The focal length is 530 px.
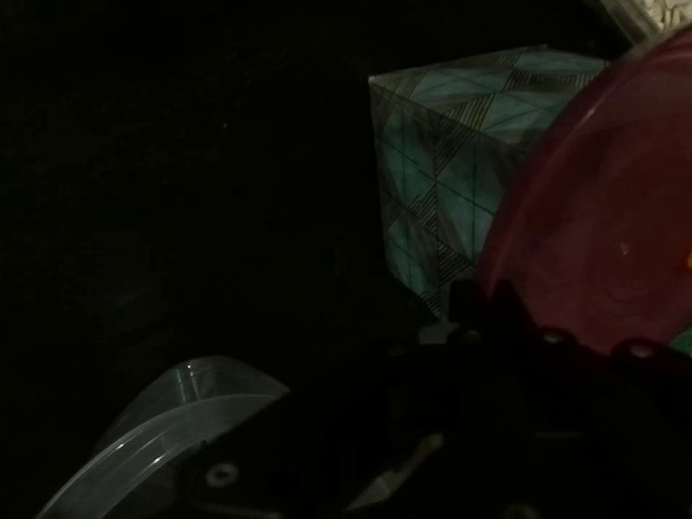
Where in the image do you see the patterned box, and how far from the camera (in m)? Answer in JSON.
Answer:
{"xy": [440, 172], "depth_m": 0.220}

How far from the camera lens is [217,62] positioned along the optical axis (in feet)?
0.789

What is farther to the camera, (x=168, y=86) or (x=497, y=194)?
(x=168, y=86)

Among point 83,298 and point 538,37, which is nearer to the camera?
point 83,298

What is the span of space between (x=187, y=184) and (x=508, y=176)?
155 millimetres

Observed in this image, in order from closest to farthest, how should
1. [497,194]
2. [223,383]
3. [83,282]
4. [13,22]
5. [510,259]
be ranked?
[510,259], [497,194], [13,22], [83,282], [223,383]

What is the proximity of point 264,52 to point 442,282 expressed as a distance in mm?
133

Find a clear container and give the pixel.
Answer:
(172, 417)

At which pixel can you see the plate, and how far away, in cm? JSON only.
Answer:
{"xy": [611, 187], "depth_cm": 17.1}

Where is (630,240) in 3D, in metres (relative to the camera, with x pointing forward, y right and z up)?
(0.186, 0.104, 0.007)

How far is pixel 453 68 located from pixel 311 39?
71 millimetres

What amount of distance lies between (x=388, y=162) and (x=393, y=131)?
0.064 feet

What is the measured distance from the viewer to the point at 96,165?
241 mm

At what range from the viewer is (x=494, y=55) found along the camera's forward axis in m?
0.282

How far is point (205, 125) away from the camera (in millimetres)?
251

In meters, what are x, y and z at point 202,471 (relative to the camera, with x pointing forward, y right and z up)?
(0.086, -0.022, -0.034)

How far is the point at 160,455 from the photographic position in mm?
243

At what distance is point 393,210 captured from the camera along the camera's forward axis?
0.282 metres

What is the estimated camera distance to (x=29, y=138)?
227mm

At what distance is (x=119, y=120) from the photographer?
0.776 feet
